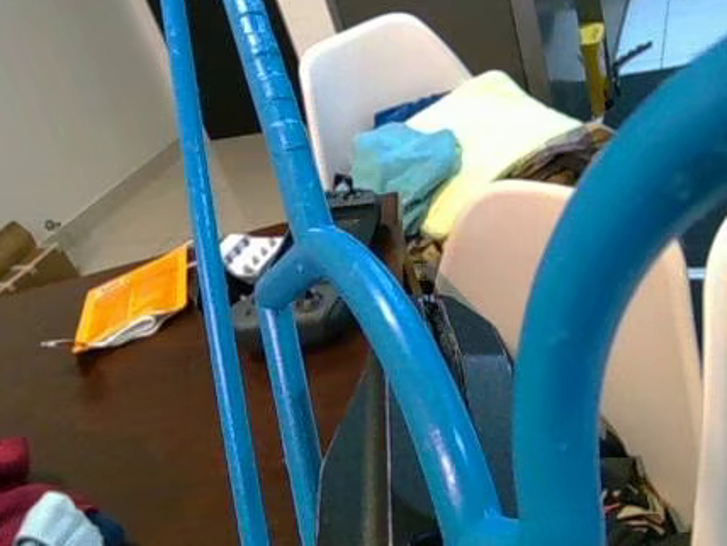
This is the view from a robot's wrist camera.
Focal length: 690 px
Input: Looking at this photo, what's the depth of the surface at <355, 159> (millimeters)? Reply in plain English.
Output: I'd estimate 1127 mm.
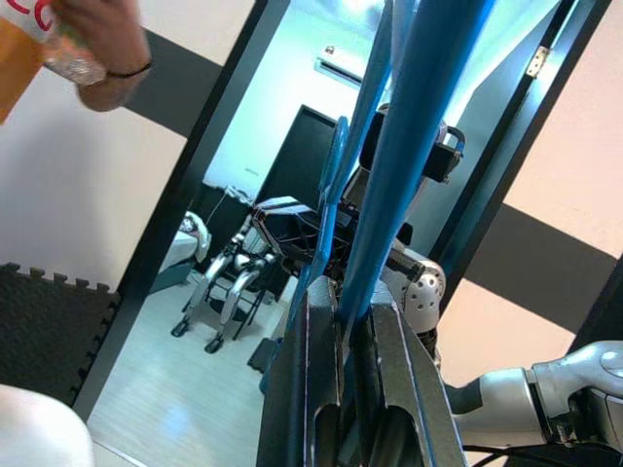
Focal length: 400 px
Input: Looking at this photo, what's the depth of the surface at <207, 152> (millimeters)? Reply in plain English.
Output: I'd estimate 1042 mm.
